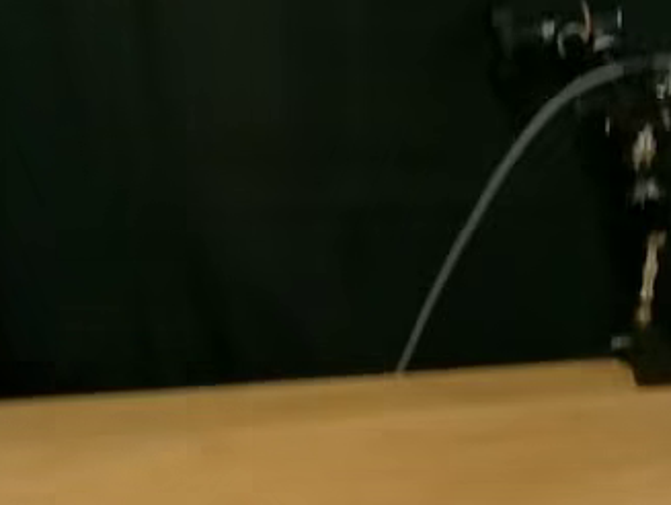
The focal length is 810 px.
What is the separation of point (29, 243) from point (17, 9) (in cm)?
22.0

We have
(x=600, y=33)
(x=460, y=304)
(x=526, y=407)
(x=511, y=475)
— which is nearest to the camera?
(x=511, y=475)

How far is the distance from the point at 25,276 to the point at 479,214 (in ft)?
1.50

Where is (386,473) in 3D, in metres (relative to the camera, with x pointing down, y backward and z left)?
(0.161, -0.574, -0.037)

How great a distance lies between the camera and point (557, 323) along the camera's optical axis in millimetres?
833

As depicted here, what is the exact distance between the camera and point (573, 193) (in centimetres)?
78.3

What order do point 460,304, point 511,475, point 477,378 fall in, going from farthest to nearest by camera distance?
1. point 460,304
2. point 477,378
3. point 511,475

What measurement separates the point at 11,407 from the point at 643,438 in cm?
51.9

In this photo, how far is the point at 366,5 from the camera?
72.8 cm

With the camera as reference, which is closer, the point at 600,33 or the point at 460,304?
the point at 600,33

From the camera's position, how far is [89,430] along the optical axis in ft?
2.10

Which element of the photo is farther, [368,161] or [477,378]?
[368,161]

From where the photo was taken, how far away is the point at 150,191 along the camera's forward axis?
30.80 inches

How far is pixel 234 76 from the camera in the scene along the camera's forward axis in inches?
29.39

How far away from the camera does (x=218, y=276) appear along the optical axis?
81.7cm

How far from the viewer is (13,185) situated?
775mm

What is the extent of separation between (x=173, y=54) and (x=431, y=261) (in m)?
0.32

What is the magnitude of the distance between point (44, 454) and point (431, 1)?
0.51 m

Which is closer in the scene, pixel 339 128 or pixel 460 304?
pixel 339 128

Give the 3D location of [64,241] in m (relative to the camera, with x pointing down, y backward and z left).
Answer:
(-0.010, -0.798, 0.269)

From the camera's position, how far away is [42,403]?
680mm

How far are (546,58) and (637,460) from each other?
37.0cm

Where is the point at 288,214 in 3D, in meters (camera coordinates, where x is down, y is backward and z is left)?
(-0.036, -0.796, 0.047)
